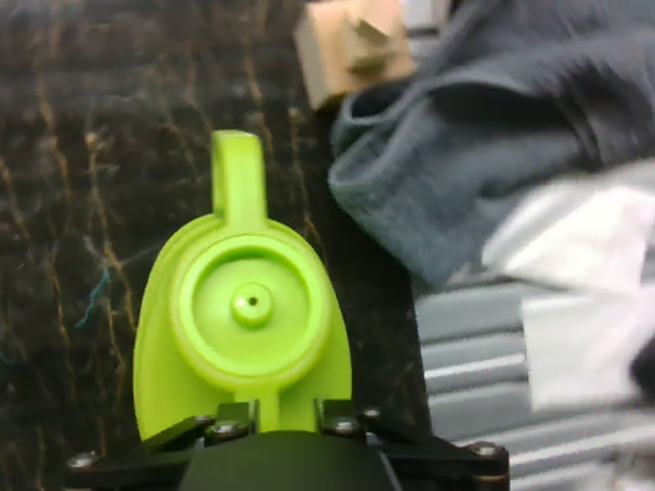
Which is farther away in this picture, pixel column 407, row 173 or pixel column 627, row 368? Pixel column 627, row 368 is farther.
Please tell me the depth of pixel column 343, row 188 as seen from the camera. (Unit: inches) The camera is 16.3 inches from pixel column 343, row 188.
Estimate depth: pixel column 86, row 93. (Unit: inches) Pixel column 86, row 93 sits about 17.3 inches away.
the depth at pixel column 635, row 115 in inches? That's 18.7 inches.
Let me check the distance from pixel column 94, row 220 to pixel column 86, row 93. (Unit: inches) ~3.7 inches
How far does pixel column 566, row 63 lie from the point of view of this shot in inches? Around 18.1 inches.
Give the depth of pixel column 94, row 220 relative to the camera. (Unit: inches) Around 17.2 inches.
